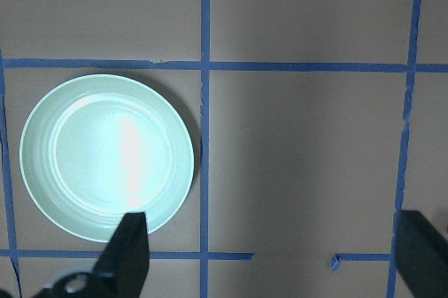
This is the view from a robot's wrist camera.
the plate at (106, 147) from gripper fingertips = 371 millimeters
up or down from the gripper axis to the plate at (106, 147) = down
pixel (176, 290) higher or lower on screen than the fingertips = lower
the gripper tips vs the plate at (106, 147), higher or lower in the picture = lower
